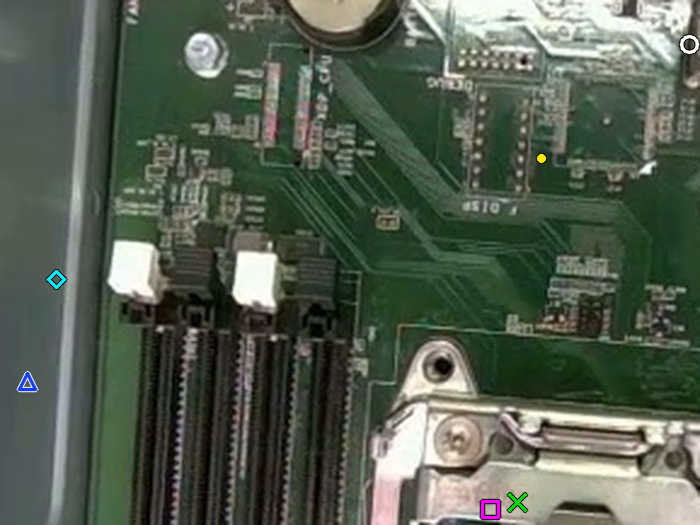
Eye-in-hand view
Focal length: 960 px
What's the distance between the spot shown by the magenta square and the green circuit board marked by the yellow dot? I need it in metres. Approximately 0.062 m.
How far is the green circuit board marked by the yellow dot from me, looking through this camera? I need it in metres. Approximately 0.170 m.
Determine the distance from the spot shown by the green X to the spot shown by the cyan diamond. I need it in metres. Approximately 0.088 m.
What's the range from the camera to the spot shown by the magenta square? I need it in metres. Approximately 0.159 m.
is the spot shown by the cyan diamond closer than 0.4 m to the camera Yes.
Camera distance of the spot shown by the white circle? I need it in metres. Approximately 0.165 m.
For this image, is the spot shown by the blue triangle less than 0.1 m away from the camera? No.
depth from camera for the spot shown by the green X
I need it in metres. Approximately 0.158 m.
